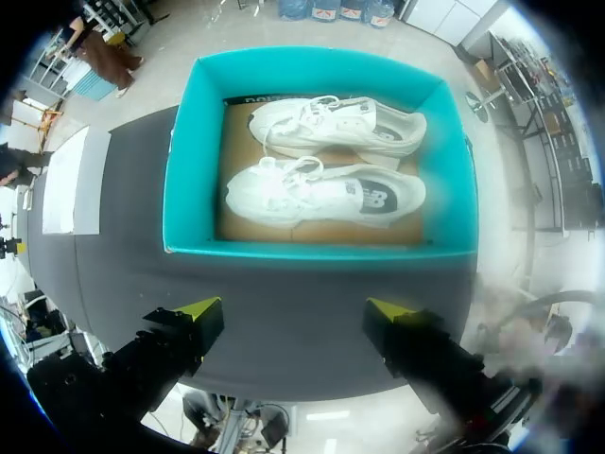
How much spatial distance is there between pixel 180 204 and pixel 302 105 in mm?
223

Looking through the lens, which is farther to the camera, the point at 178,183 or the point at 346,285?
the point at 346,285

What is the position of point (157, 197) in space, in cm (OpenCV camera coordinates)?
(-29.5, -6.9, 34.5)

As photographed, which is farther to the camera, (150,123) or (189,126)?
(150,123)

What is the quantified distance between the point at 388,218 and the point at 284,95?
0.937ft

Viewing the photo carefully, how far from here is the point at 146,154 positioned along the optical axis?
1.128ft

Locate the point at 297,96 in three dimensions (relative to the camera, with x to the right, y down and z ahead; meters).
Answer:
(0.001, -0.251, 0.315)

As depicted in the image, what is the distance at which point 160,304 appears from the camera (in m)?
0.35

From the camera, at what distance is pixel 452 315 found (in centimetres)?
35.3

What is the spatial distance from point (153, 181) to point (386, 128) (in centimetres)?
47.9

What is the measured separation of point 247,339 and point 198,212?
26.3 cm

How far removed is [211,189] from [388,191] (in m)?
0.29

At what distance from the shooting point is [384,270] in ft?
1.15

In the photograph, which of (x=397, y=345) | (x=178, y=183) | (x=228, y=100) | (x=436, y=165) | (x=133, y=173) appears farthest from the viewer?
(x=133, y=173)

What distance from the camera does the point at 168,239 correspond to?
0.19 m

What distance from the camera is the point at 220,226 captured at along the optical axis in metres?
0.34

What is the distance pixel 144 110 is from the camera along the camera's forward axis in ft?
1.14

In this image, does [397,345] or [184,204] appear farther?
[184,204]

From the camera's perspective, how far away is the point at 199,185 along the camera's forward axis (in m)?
0.27

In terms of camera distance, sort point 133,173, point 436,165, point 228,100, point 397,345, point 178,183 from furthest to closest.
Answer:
point 133,173
point 228,100
point 436,165
point 178,183
point 397,345

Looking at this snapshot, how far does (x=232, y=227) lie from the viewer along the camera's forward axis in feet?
1.11

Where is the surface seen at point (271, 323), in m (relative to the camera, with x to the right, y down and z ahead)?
(-0.048, 0.180, 0.350)

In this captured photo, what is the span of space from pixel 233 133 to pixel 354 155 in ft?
0.76
